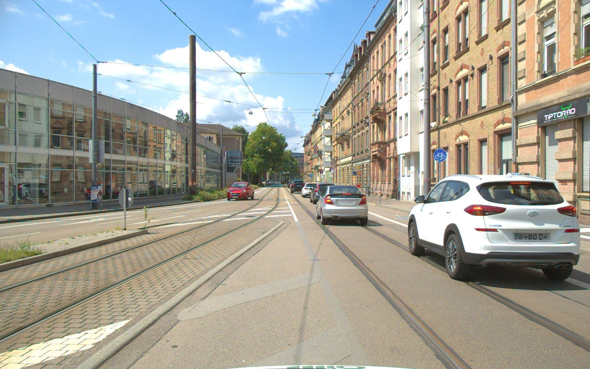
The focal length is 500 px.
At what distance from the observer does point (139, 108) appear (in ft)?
130

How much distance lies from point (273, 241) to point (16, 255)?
5.82m

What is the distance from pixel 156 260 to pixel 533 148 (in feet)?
50.1

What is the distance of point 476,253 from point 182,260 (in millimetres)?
5547

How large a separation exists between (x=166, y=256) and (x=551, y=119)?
1410 cm

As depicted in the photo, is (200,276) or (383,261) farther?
(383,261)

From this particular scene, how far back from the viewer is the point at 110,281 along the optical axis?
7.86m

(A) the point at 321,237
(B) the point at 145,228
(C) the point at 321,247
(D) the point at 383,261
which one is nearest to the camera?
(D) the point at 383,261

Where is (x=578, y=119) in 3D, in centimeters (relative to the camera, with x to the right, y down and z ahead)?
(916, -194, 1633)

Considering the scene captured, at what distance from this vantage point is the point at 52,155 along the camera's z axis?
29.5m

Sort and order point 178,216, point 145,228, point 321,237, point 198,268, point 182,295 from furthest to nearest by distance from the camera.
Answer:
point 178,216
point 145,228
point 321,237
point 198,268
point 182,295

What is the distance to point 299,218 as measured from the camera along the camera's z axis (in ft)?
69.6

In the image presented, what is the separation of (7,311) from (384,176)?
1654 inches

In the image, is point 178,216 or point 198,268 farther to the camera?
point 178,216

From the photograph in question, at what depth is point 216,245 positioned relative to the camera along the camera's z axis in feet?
39.2

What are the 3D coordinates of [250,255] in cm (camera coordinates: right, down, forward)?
(-104, 149, 1044)

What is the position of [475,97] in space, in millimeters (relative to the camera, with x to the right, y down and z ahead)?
(8690, -3931, 24478)

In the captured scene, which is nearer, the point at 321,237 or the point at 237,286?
the point at 237,286

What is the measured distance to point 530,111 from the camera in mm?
18960

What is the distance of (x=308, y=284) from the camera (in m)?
7.59

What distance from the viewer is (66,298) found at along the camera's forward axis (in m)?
6.65

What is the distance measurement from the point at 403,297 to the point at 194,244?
6675 mm

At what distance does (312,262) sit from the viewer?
961 cm
